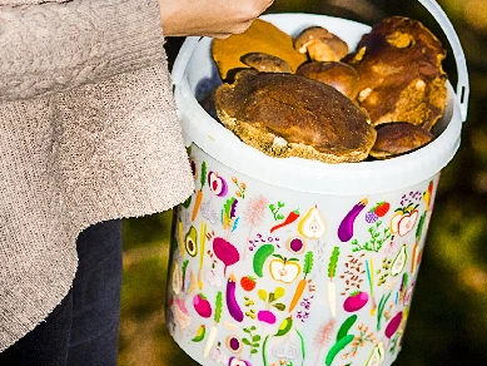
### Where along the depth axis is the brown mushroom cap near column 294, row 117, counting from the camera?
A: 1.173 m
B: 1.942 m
A: 1.173 m

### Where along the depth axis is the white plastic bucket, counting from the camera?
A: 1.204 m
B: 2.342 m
A: 1.204 m

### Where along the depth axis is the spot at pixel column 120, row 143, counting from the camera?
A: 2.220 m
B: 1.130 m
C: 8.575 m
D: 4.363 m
B: 1.130 m

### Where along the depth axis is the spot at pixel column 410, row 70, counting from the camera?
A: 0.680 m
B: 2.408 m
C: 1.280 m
C: 1.280 m

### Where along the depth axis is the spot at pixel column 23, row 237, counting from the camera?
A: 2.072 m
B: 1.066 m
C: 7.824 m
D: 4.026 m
B: 1.066 m

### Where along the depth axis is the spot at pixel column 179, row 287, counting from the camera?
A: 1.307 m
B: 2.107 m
A: 1.307 m

